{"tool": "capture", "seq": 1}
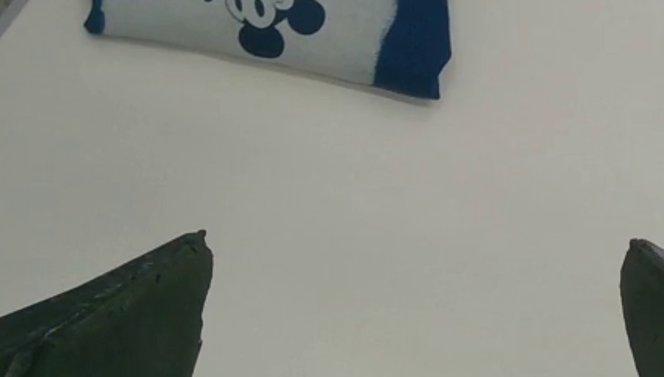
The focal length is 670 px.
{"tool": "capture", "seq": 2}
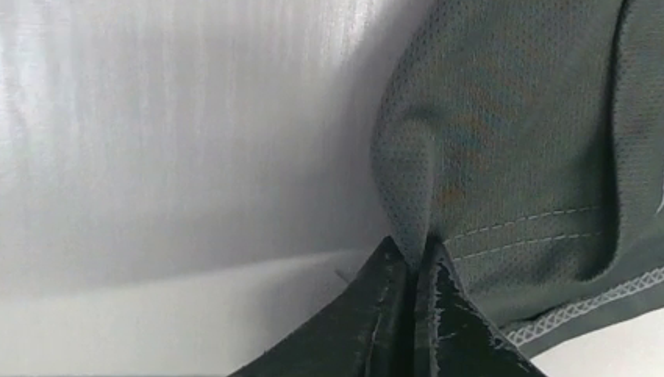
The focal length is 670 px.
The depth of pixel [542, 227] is 15.7 cm.
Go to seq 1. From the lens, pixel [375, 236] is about 41.7 cm away.
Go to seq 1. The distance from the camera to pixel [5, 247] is 40.0 cm.
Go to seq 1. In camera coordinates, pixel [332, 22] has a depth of 44.1 cm.
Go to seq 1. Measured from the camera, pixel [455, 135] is 45.2 cm away.
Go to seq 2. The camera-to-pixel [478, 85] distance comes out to 13.0 cm.
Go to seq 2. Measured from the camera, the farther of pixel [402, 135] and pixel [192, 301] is pixel [192, 301].
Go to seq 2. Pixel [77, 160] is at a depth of 13.0 cm.
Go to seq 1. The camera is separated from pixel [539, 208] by 43.2 cm.
